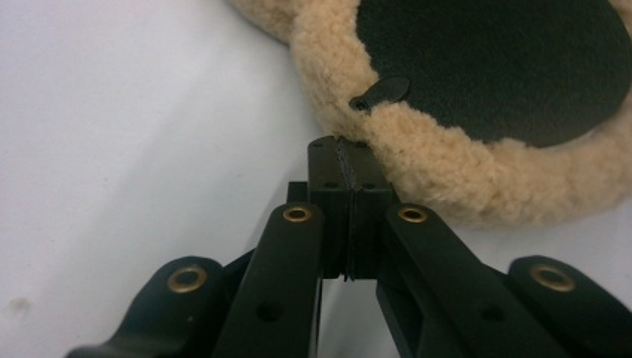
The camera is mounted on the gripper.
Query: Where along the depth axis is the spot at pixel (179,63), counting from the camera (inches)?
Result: 5.2 in
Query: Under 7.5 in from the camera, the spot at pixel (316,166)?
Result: yes
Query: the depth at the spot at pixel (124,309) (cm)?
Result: 9.6 cm
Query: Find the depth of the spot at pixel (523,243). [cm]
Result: 10.1 cm
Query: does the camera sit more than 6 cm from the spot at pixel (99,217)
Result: yes
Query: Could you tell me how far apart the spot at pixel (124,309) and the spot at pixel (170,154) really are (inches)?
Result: 2.0 in
